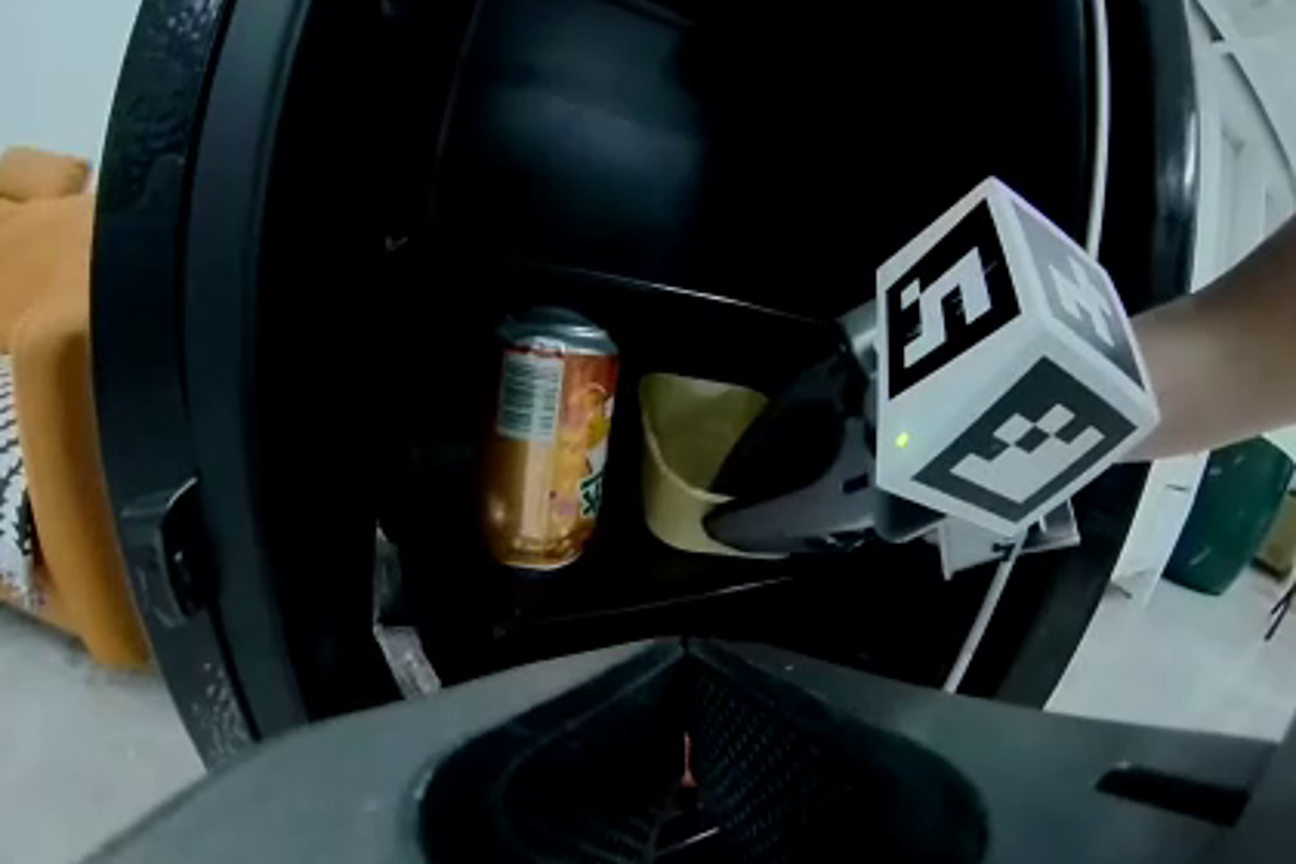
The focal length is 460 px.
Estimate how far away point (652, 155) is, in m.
0.386
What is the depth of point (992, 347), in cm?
10.5
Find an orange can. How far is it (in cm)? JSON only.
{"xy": [560, 365], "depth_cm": 19.2}
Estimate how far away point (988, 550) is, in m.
0.157
